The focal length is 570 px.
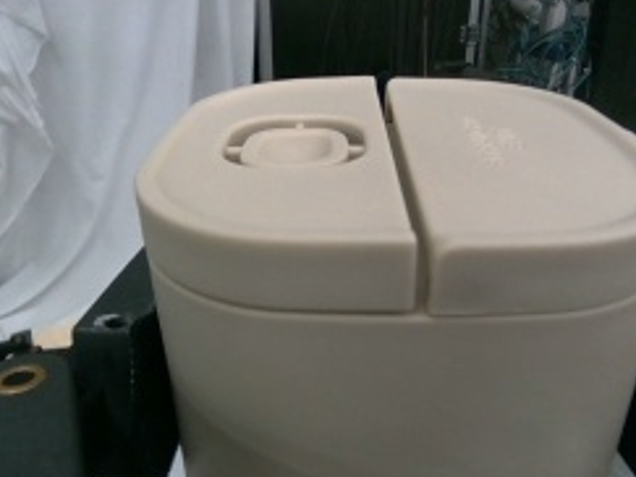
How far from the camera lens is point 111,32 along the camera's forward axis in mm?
1641

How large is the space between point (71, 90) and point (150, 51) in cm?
25.6

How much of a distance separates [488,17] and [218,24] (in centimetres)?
131.1

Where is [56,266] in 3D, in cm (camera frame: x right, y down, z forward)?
(-78.7, 8.2, 172.1)

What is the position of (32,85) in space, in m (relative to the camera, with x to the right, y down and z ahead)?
(-0.781, -0.420, 1.559)

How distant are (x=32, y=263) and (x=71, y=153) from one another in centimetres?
35.1

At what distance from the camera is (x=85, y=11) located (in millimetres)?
1588

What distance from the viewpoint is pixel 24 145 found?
1.557m

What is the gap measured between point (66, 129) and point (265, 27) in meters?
0.709

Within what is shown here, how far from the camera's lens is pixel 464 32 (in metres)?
2.392

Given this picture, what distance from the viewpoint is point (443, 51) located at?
2332 millimetres

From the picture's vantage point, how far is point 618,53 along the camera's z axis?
2.122 metres

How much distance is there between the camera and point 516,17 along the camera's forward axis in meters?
2.495

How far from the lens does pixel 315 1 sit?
1.946m

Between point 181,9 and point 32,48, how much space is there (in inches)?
16.84

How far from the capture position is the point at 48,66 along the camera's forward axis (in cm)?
157.6

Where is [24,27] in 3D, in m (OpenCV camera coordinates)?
(-0.771, -0.556, 1.494)

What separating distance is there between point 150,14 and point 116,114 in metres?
0.310
